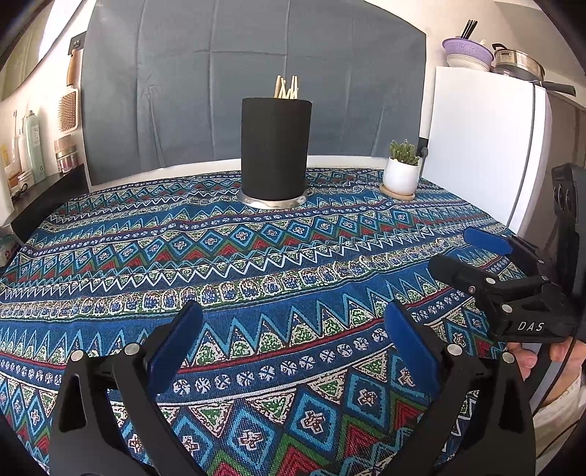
Hey, how wide's the black cylindrical utensil holder?
[A] 0.033 m
[B] 0.056 m
[C] 0.161 m
[D] 0.095 m
[D]
depth check: the white pot vs the grey cloth, which is farther
[A] the white pot
[B] the grey cloth
[B]
